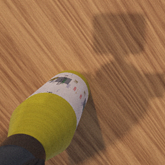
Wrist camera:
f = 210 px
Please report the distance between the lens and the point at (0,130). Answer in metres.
around 0.313 metres
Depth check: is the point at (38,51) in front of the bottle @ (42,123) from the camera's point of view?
no
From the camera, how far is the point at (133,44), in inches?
around 10.0 inches
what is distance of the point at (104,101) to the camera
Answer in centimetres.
around 27.8 centimetres
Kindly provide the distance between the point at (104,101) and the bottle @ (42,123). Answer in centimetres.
around 13.7 centimetres
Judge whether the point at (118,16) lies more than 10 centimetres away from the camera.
yes
